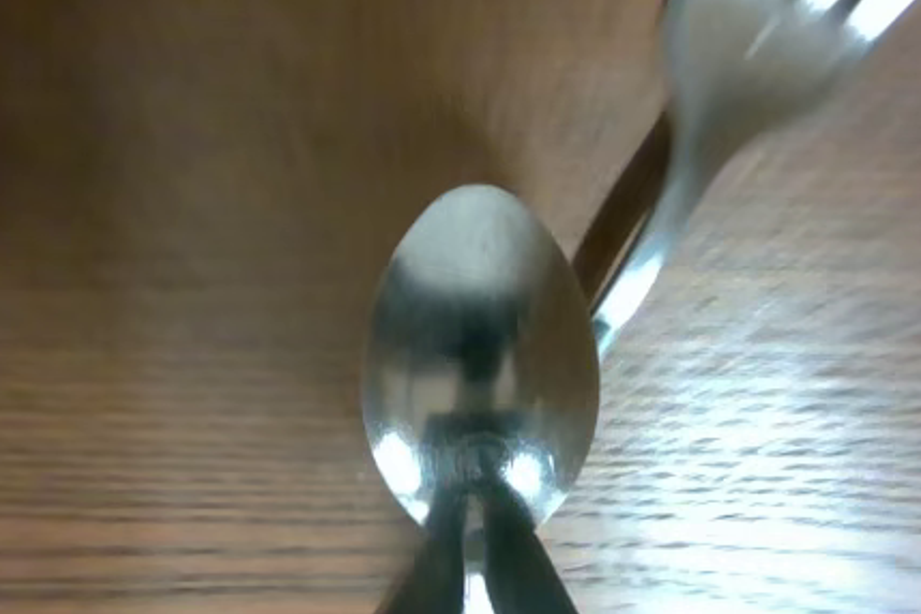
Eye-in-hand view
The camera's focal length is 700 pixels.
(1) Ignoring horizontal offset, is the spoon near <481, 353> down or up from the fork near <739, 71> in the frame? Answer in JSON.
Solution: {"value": "down"}
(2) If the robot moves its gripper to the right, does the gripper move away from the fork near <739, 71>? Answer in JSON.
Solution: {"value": false}
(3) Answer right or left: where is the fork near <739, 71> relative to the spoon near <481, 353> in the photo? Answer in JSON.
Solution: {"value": "right"}
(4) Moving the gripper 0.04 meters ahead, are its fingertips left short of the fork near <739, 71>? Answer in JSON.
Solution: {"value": false}
